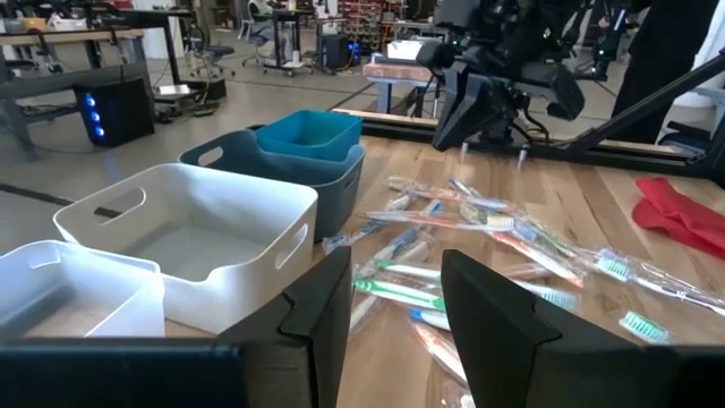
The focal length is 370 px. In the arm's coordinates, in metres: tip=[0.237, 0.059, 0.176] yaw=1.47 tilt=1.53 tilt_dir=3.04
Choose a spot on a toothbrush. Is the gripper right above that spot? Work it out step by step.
Toothbrush: at (640, 326)
Where the gripper would land: below the picture
Offset right in the picture ≈ 0.233 m
Offset up in the picture ≈ 0.155 m
Picture right, in the arm's axes = (cos(yaw), sin(yaw)) = (cos(1.47), sin(1.47)) = (0.101, 0.995)
Picture up, in the arm's axes = (-sin(yaw), cos(yaw)) = (-0.995, 0.101)
Move = offset right × picture right + offset up × picture up = 0.233 × (0.101, 0.995) + 0.155 × (-0.995, 0.101) = (-0.131, 0.247) m
New position = tip + move = (0.237, 0.059) + (-0.131, 0.247) = (0.106, 0.306) m
Distance to move = √((-0.131)² + 0.247²) = 0.280 m
Lined up (within 0.02 m)? 0.280 ≥ 0.02, so no
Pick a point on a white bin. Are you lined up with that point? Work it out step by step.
White bin: at (220, 224)
Where the gripper would land: below the picture
Offset right in the picture ≈ -0.173 m
Offset up in the picture ≈ 0.292 m
Picture right, in the arm's axes = (cos(yaw), sin(yaw)) = (cos(1.47), sin(1.47)) = (0.101, 0.995)
Picture up, in the arm's axes = (-sin(yaw), cos(yaw)) = (-0.995, 0.101)
Move = offset right × picture right + offset up × picture up = -0.173 × (0.101, 0.995) + 0.292 × (-0.995, 0.101) = (-0.308, -0.143) m
New position = tip + move = (0.237, 0.059) + (-0.308, -0.143) = (-0.071, -0.084) m
Distance to move = √((-0.308)² + (-0.143)²) = 0.340 m
Lined up (within 0.02 m)? 0.340 ≥ 0.02, so no
